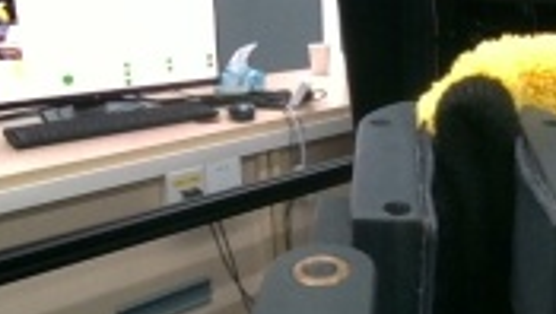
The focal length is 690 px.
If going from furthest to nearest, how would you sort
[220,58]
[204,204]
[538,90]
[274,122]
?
[220,58] → [274,122] → [204,204] → [538,90]

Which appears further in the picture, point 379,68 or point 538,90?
point 379,68

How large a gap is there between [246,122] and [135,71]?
325 millimetres

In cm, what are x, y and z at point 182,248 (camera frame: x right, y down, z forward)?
(-19.4, 19.4, 152.7)

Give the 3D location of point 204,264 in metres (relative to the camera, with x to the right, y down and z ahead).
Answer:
(-0.152, 0.234, 1.564)

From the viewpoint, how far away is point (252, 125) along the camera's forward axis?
1.56 m

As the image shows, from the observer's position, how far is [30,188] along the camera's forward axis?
1297 millimetres

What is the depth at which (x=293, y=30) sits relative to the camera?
16.937 feet

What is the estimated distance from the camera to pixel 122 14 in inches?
65.81

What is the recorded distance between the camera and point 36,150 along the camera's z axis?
1453mm

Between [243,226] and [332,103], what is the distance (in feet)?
1.24

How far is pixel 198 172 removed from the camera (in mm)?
1490

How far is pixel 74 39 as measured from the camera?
164.1cm

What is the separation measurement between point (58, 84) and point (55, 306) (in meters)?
0.51

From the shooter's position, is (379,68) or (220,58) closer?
(379,68)

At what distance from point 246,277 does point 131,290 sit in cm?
24.9

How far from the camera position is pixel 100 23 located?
1.66m

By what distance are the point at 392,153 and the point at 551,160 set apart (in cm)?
2.1

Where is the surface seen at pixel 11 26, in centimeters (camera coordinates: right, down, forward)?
(-56.4, -28.3, 158.1)

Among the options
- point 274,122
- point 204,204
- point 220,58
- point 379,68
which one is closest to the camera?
point 204,204

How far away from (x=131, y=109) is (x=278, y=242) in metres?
0.47

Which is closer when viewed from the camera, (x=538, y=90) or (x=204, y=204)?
(x=538, y=90)

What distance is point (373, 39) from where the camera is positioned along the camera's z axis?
1.35 meters
